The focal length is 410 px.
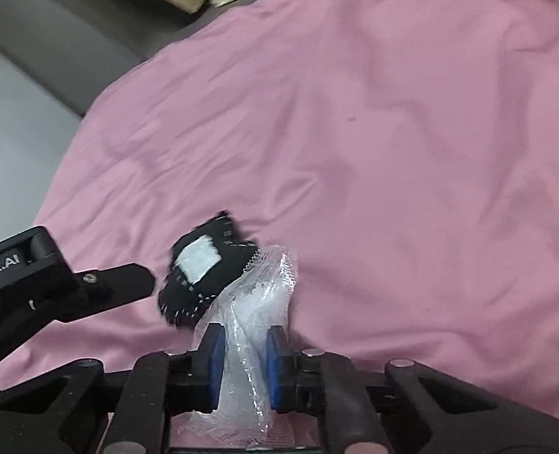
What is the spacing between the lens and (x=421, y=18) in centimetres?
22.7

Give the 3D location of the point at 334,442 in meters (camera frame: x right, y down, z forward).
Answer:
(0.010, 0.035, 0.061)

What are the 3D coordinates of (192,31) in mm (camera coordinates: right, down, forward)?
(-127, -296, 564)

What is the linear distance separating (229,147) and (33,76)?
1434 mm

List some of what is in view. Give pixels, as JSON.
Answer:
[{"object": "clear plastic bag", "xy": [252, 329]}]

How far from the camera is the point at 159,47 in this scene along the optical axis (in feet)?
1.935

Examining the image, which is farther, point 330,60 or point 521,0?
point 330,60

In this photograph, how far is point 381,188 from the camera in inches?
7.55

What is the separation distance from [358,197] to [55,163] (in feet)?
4.908

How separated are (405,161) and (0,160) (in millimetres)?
1457

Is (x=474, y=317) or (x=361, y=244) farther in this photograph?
(x=361, y=244)

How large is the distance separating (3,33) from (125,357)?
1.428 metres

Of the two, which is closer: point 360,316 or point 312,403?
point 312,403

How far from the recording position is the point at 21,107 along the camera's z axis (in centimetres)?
126.0

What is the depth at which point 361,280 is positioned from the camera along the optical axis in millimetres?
173

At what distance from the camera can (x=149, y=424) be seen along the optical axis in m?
0.062

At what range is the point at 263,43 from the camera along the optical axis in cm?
32.6

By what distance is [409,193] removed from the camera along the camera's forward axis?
0.181 meters
